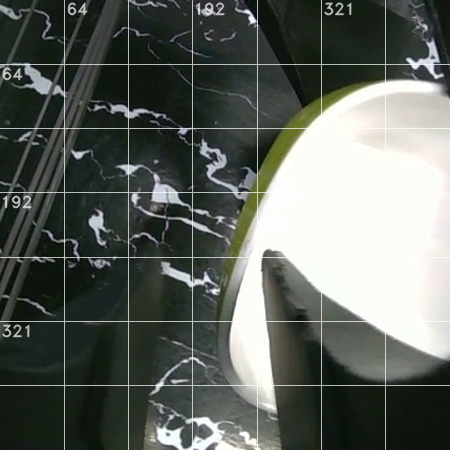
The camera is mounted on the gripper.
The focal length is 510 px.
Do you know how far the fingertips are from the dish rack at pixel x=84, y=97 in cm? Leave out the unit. 22.7
